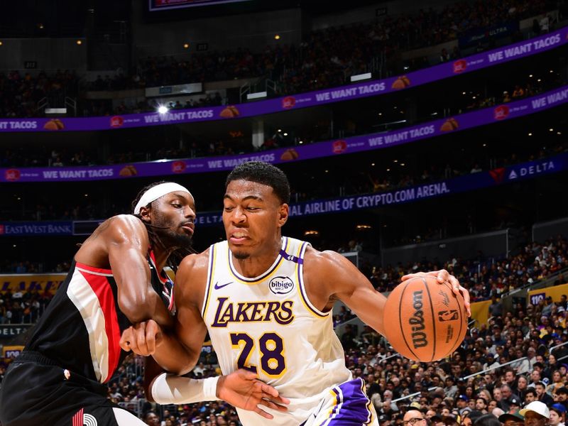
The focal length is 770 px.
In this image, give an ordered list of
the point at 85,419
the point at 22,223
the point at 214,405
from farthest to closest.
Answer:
the point at 22,223
the point at 214,405
the point at 85,419

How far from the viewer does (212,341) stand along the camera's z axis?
4129 millimetres

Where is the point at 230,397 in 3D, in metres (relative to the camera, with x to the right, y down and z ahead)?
(-0.28, 0.97, 4.01)

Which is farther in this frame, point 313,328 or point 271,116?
point 271,116

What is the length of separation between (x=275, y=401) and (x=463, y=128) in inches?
1064

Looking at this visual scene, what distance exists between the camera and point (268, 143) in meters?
34.8

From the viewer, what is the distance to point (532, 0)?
31.3m

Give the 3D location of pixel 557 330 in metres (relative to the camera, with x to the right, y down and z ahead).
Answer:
(5.66, 2.43, 15.84)

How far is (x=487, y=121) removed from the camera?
29.1 metres

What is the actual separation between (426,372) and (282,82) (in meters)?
22.3

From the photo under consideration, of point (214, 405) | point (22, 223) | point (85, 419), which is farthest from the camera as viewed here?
point (22, 223)

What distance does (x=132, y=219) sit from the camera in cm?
417

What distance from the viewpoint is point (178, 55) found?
4125cm

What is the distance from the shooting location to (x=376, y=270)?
2933cm

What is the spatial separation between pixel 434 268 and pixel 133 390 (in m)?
11.1

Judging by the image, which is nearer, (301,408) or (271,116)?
(301,408)

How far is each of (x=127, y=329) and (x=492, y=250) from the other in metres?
26.4

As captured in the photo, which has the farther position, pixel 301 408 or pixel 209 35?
pixel 209 35

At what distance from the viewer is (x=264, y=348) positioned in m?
3.95

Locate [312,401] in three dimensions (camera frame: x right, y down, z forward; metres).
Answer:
(0.14, 0.97, 3.93)

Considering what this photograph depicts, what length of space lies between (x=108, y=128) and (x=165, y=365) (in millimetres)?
33374

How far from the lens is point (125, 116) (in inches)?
1430

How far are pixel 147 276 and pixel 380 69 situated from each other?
30.0 meters
